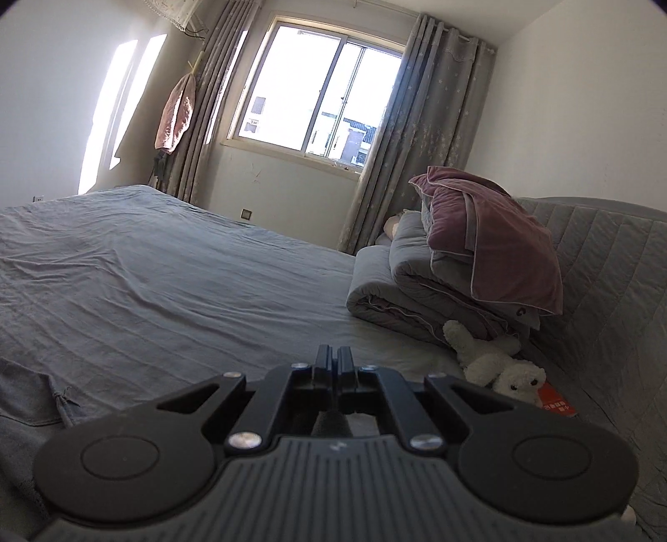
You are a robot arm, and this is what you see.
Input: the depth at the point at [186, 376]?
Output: 42.5 cm.
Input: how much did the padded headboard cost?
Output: there's no way to tell its price from the photo.
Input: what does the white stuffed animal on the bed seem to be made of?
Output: it looks like it's made of soft, fluffy plush fabric.
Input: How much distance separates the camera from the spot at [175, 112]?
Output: 203.1 cm, roughly.
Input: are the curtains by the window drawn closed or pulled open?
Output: they're pulled open to the sides of the window.
